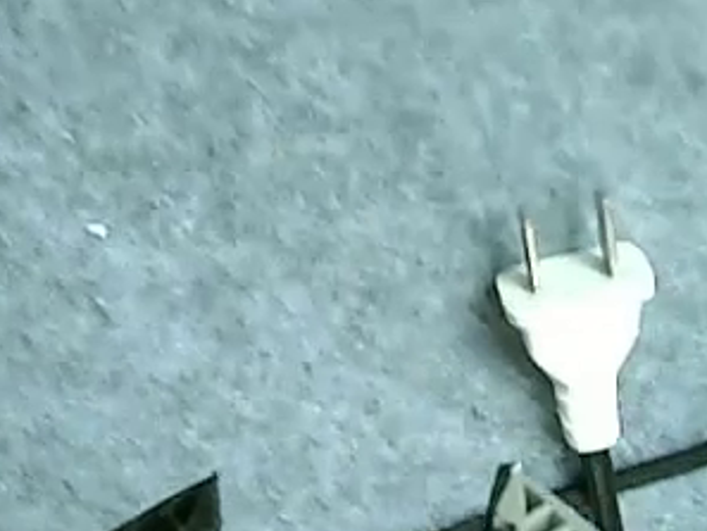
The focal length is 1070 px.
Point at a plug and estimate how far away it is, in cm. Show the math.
Location: (572, 303)
Opposite edges: (530, 349), (654, 289)
Apparent size = √((654 − 530)² + (349 − 289)²) = 138 px
Physical size ≈ 2.4 cm
Depth = focal length × physical size ÷ apparent size = 1070 × 2.4 ÷ 138 = 18.6 cm
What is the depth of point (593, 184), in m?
0.176
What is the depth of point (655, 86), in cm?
16.7
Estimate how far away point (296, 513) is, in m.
0.217
